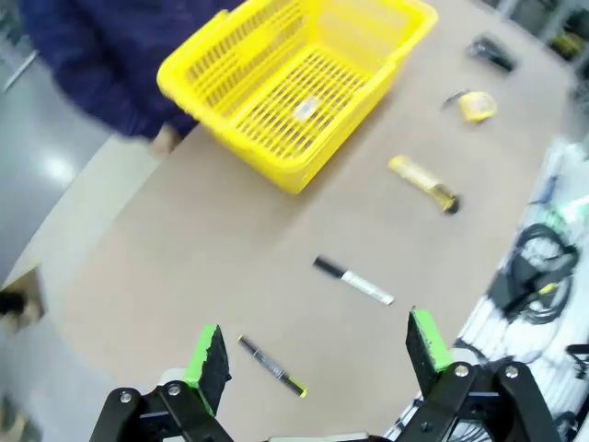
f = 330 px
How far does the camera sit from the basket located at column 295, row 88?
~59.8cm.
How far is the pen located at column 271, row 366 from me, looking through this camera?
~48.1cm.
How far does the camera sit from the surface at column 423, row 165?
~55.3cm.
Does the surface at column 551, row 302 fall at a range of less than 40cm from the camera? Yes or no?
No.
